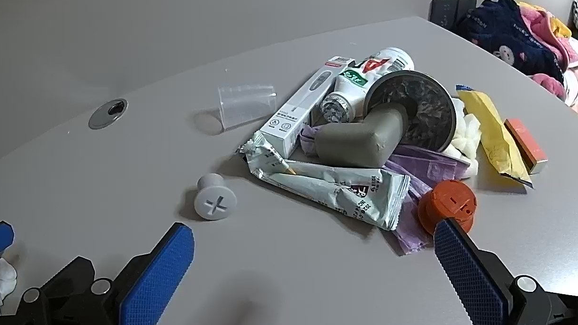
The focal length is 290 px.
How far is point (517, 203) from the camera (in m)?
0.21
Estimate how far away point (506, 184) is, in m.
0.23
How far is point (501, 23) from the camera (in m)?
0.51
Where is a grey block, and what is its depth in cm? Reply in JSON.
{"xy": [360, 140], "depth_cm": 21.7}
